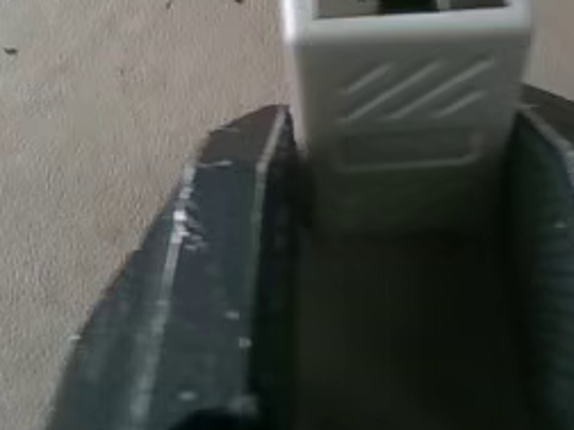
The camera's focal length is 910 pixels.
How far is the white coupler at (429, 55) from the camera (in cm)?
8.0
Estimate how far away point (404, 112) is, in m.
0.087
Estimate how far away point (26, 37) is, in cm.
11.6
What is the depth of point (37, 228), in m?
0.099
